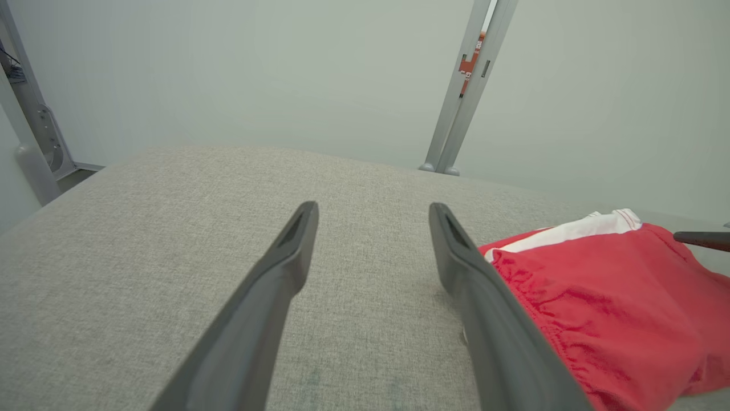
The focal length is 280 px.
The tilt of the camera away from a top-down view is 54°.
